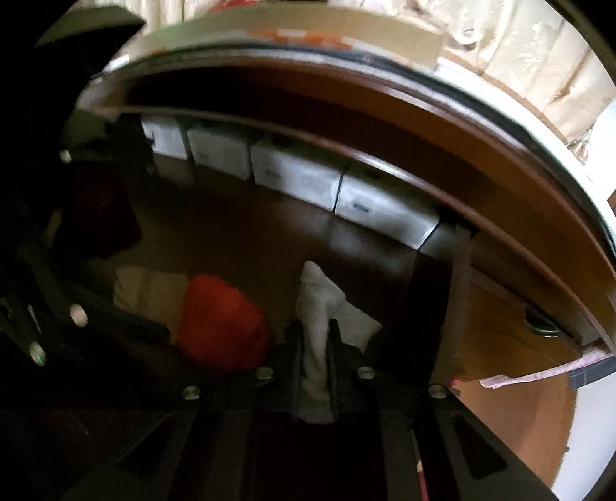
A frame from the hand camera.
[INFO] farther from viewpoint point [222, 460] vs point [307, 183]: point [307, 183]
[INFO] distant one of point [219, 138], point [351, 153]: point [219, 138]
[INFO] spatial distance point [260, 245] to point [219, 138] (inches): 4.9
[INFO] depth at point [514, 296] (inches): 6.9
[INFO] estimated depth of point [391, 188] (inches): 7.2
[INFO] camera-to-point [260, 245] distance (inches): 8.1
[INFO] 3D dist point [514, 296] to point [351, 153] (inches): 8.5
